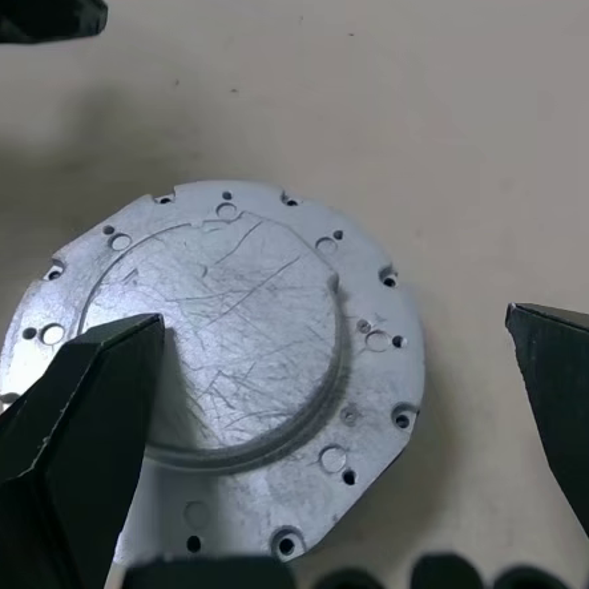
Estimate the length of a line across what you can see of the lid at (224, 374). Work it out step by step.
True span ≈ 8.0 cm
Edge pixels: (116, 212), (330, 531)
Span in pixels = sqrt((330 - 116)^2 + (531 - 212)^2) = 384 px
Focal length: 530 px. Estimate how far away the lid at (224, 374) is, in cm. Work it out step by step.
Distance from the camera = focal length * true span / span in pixels = 530 * 8.0 / 384 = 11.0 cm
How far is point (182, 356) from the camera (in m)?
0.10
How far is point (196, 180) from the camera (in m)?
0.18
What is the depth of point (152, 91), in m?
0.21
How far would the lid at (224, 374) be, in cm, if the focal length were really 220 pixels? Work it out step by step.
Distance from the camera = focal length * true span / span in pixels = 220 * 8.0 / 384 = 4.6 cm
